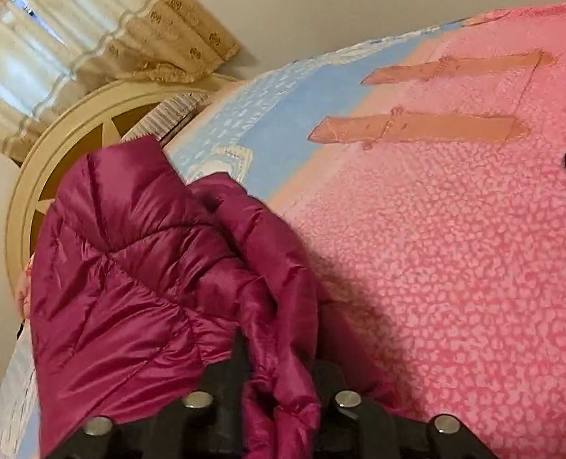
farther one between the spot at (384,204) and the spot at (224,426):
the spot at (384,204)
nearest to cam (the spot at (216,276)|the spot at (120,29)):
the spot at (216,276)
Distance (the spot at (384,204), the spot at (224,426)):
0.19 m
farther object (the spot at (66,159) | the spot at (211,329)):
the spot at (66,159)
